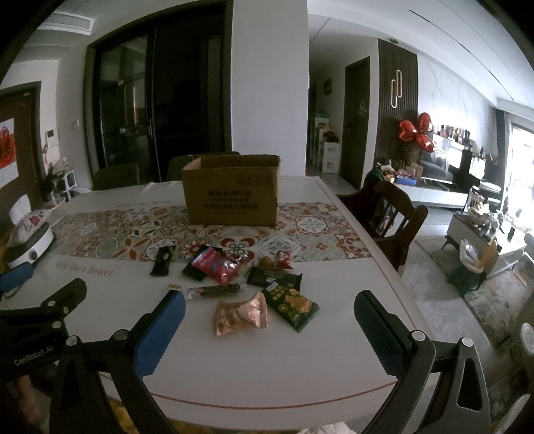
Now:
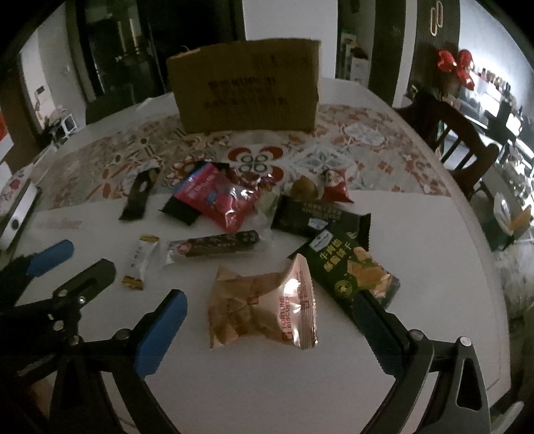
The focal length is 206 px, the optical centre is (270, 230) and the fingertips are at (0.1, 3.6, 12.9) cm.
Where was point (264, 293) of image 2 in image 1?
[242, 304]
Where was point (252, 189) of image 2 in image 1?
[236, 263]
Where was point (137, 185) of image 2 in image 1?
[160, 255]
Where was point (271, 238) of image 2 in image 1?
[246, 287]
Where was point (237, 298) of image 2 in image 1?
[230, 307]
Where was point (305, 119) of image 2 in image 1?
[270, 219]
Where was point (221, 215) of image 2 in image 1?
[219, 276]
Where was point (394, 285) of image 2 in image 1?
[314, 307]
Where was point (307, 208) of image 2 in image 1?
[266, 272]
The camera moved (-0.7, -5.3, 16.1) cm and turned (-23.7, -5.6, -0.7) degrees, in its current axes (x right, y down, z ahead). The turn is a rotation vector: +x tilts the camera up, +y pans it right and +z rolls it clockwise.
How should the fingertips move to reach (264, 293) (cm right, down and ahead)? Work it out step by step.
Match in image 1: (242, 304)
Lens distortion: too large to triangulate
Estimated depth ≈ 12.1 cm
Right of the camera ≈ -0.4 cm
Down from the camera ≈ 3.9 cm
From the fingertips = (right, down, depth) − fingertips = (-0.4, 3.9, 12.1) − (0.1, 3.6, 12.9) = (-0.5, 0.3, -0.8) cm
Would closing now pinch that exact spot? yes
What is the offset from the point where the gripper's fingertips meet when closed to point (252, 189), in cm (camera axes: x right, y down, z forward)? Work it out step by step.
Match in image 1: (236, 263)
Lens distortion: too large to triangulate
Estimated depth ≈ 21.0 cm
Right of the camera = (x − centre x) × depth / focal length = (252 − 270) × 21.0 / 206 = -1.8 cm
Down from the camera = (y − centre y) × depth / focal length = (189 − 230) × 21.0 / 206 = -4.2 cm
From the fingertips = (right, down, depth) − fingertips = (-1.8, -4.2, 21.0) − (0.1, 3.6, 12.9) = (-1.9, -7.8, 8.1) cm
Would closing now pinch that exact spot? no
